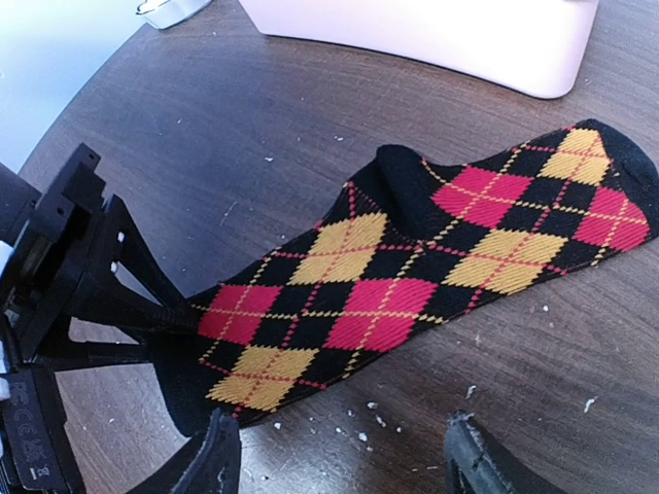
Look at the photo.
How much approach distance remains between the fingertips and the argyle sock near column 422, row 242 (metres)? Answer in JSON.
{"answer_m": 0.085}
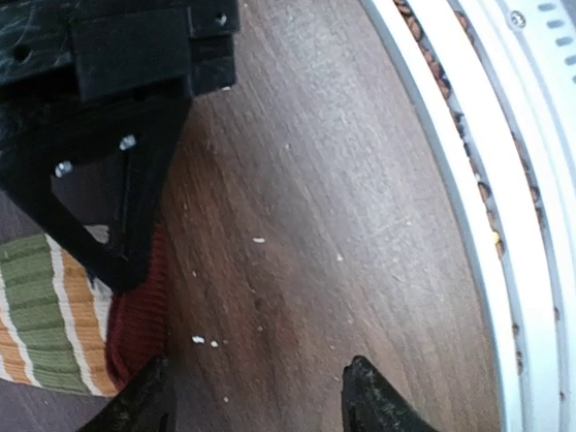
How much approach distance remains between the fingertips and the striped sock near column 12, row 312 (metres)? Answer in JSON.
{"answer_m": 0.043}
